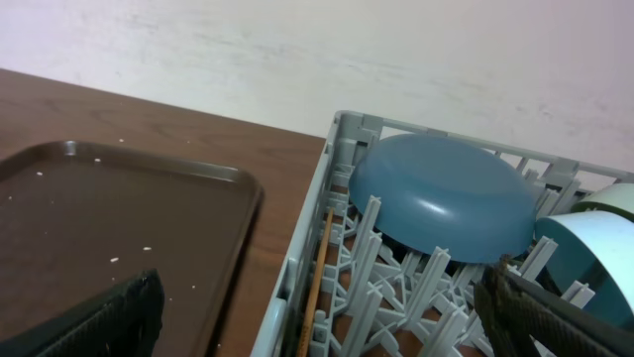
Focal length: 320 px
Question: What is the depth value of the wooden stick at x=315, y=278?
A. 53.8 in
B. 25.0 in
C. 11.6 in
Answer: C. 11.6 in

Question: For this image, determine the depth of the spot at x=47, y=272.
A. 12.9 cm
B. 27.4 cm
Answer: B. 27.4 cm

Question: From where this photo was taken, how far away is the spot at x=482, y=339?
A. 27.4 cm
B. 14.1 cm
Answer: A. 27.4 cm

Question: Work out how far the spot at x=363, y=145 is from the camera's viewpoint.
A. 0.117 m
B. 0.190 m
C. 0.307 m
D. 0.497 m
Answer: D. 0.497 m

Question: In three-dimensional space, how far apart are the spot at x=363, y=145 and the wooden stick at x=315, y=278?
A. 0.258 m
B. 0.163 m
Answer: A. 0.258 m

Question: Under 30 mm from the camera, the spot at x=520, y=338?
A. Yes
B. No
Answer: B. No

